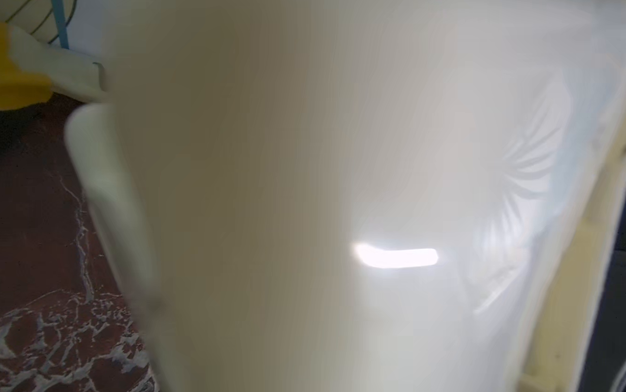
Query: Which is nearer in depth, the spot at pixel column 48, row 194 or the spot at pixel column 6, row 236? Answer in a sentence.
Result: Comparing the spot at pixel column 48, row 194 with the spot at pixel column 6, row 236, the nearer to the camera is the spot at pixel column 6, row 236.
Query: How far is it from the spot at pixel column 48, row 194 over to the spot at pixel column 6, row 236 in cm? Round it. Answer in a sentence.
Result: Between the spot at pixel column 48, row 194 and the spot at pixel column 6, row 236, the distance is 4 cm.
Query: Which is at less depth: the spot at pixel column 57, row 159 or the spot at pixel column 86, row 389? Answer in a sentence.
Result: Of the two, the spot at pixel column 57, row 159 and the spot at pixel column 86, row 389, the one nearest the camera is the spot at pixel column 86, row 389.
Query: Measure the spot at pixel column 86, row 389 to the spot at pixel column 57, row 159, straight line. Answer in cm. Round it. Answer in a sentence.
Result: Measured in 3D, the distance from the spot at pixel column 86, row 389 to the spot at pixel column 57, row 159 is 17 cm.
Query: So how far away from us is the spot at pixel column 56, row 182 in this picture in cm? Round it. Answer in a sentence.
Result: The distance from the camera to the spot at pixel column 56, row 182 is 26 cm.
